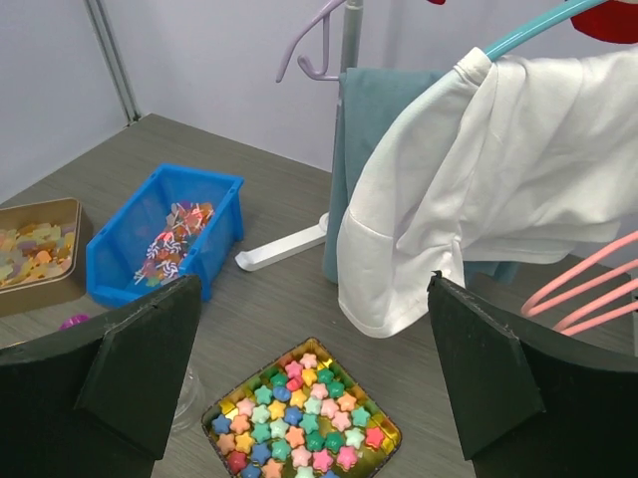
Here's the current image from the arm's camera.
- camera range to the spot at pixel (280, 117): 81.6 centimetres
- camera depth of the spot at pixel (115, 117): 98.2 centimetres
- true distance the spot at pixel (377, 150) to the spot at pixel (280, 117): 59.2 centimetres
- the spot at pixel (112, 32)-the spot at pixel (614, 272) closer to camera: The spot at pixel (614, 272)
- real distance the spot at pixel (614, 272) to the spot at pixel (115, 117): 107.5 centimetres
